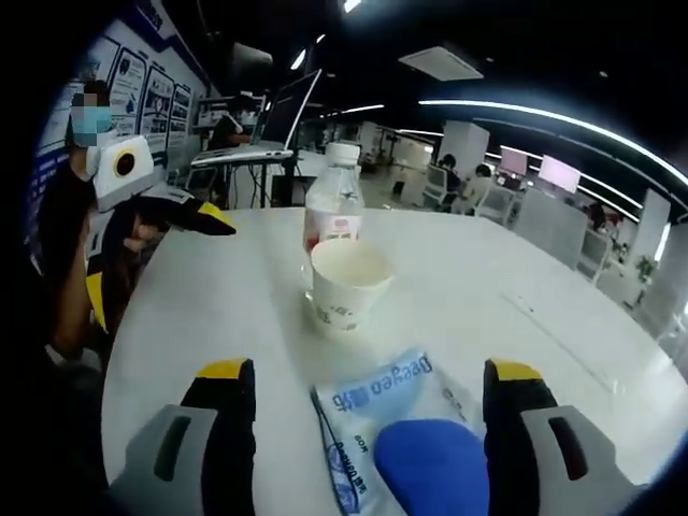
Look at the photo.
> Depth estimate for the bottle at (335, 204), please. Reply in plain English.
The bottle at (335, 204) sits about 21.1 centimetres away.
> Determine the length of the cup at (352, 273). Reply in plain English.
I'd guess 8.8 centimetres.
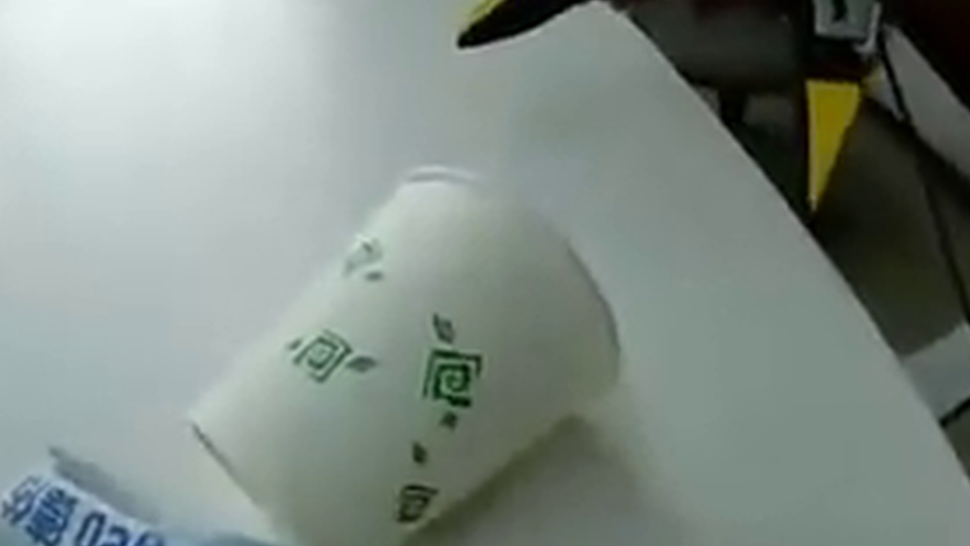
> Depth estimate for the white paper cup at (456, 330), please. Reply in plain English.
The white paper cup at (456, 330) sits about 15.2 centimetres away.
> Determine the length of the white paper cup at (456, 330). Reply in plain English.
I'd guess 8.6 centimetres.
